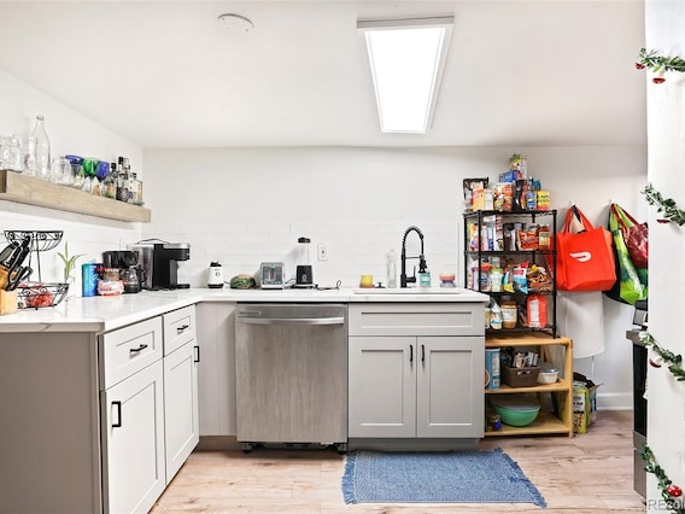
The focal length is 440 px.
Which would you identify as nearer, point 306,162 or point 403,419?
point 403,419

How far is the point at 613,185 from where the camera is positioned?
10.7 feet

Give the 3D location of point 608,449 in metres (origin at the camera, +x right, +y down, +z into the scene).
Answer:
(1.60, 1.16, 2.64)

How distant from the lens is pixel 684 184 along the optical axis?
1.14 meters

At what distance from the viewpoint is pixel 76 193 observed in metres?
2.19

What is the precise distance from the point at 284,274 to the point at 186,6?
191cm

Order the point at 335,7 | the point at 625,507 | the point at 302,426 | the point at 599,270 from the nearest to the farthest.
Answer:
the point at 335,7 → the point at 625,507 → the point at 302,426 → the point at 599,270

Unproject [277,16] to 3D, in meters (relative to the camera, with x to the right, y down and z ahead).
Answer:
(-0.24, -0.91, 1.65)

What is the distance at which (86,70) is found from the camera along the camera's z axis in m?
2.03

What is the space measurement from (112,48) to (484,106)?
1908mm

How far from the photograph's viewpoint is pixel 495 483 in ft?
7.37

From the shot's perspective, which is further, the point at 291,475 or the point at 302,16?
the point at 291,475

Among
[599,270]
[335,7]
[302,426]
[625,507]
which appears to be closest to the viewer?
[335,7]

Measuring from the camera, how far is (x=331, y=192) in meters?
3.26

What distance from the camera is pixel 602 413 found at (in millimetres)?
3229

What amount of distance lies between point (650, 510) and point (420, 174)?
2.41 meters

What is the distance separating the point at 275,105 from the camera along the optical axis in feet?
8.12

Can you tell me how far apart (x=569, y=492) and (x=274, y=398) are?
1601 millimetres

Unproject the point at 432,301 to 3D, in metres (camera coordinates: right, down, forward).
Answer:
(0.53, 0.26, 2.56)

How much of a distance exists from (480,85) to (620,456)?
2245 millimetres

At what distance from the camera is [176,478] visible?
2307 millimetres

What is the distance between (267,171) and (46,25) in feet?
5.58

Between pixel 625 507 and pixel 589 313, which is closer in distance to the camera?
pixel 625 507
